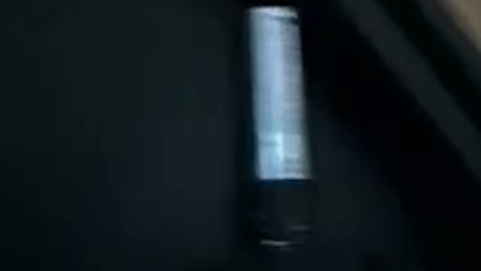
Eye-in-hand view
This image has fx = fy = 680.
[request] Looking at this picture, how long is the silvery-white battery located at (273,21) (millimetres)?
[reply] Around 35 millimetres.
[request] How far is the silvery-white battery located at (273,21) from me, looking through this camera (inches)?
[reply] Around 5.4 inches.
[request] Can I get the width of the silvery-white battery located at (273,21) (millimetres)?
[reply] Around 10 millimetres.
